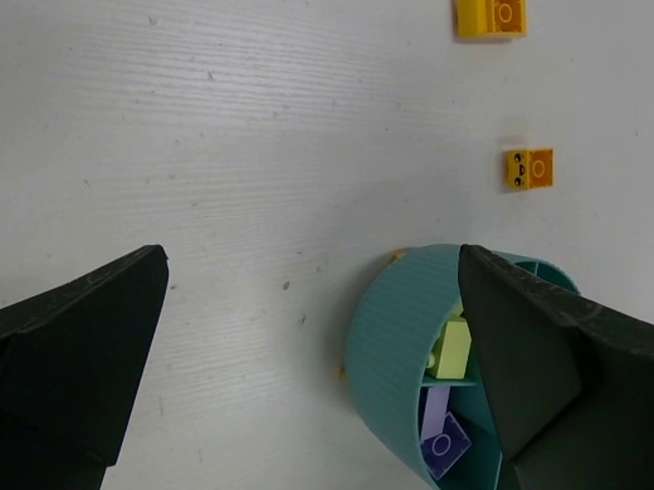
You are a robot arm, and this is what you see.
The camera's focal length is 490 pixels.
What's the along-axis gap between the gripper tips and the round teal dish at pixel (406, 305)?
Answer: 49 mm
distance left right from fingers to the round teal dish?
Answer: Right by 51 mm
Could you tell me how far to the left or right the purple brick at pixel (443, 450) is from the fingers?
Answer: Right by 75 mm
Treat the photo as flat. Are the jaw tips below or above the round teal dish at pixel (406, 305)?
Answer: Above
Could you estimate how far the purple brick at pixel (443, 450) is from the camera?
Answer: 293 mm
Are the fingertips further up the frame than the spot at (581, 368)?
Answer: Yes
